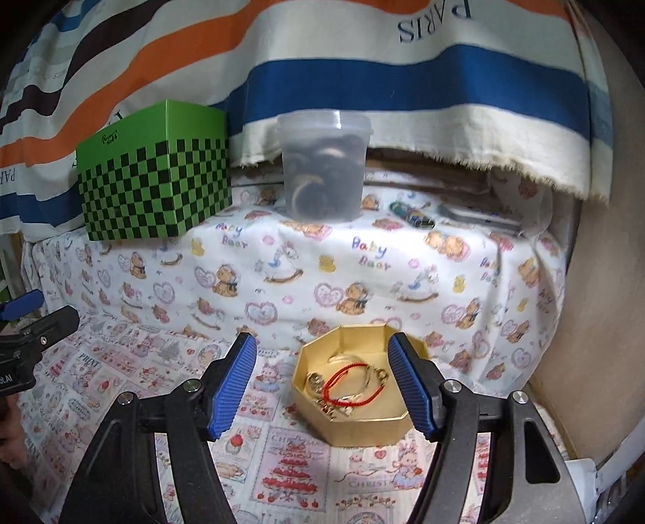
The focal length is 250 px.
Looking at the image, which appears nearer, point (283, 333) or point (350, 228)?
point (350, 228)

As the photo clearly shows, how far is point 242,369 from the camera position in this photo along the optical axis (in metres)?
0.09

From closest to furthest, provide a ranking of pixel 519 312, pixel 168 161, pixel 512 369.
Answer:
1. pixel 168 161
2. pixel 519 312
3. pixel 512 369

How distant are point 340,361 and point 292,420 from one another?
0.282 feet

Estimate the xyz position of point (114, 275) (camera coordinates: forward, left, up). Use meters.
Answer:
(0.254, 0.290, -0.005)

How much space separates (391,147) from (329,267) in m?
0.16

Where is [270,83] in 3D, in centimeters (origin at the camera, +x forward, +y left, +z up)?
(18.5, 5.1, 18.3)

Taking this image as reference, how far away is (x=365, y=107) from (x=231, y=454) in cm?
36.4

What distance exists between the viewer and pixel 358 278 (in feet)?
0.74

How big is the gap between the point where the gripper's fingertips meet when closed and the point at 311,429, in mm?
107

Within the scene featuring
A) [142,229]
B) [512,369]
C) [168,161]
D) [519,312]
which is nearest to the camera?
[168,161]

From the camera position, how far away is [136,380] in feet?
0.65

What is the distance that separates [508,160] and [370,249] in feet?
0.48

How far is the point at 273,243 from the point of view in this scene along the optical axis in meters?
0.22

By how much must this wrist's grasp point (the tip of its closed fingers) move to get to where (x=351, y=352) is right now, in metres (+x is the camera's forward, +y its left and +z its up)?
(0.132, -0.030, -0.052)

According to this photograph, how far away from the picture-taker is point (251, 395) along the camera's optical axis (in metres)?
0.21

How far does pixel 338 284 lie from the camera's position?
0.764 ft

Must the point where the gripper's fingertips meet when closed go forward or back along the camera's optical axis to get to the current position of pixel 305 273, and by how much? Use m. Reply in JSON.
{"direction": "forward", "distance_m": 0.102}

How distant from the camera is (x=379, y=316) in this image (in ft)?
0.80

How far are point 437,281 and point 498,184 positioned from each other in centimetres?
19.0

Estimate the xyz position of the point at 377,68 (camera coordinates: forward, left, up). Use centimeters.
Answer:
(20.1, -6.1, 22.6)

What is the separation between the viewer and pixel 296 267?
229 millimetres

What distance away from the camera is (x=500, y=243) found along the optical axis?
0.19 m

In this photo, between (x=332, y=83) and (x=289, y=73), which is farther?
(x=332, y=83)

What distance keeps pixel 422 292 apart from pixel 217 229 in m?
0.20

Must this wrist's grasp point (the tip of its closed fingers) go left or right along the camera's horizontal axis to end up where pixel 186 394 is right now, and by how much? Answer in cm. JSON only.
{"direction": "left", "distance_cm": 4.5}
